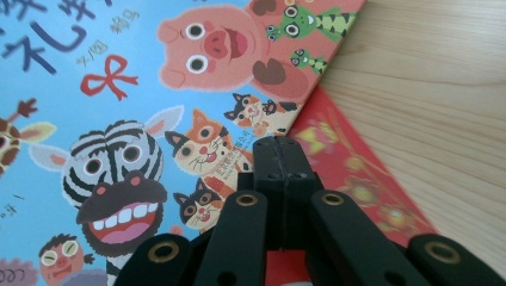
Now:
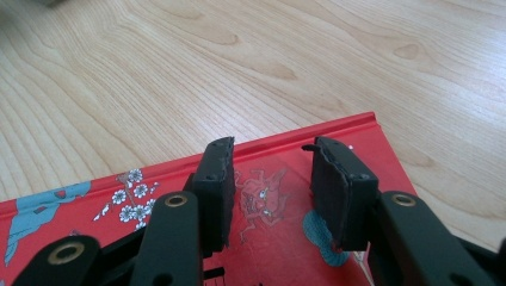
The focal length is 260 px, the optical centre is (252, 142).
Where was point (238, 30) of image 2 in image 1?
out of view
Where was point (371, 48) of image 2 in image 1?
out of view
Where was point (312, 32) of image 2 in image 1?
out of view
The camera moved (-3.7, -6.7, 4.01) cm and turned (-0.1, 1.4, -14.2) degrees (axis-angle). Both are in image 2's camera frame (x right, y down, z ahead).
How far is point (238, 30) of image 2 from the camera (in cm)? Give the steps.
Same point in image 1: out of view, so can't triangulate
Depth by eye ≈ 18.1 cm
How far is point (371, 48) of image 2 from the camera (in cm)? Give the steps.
Same point in image 1: out of view, so can't triangulate
Depth by eye ≈ 15.9 cm
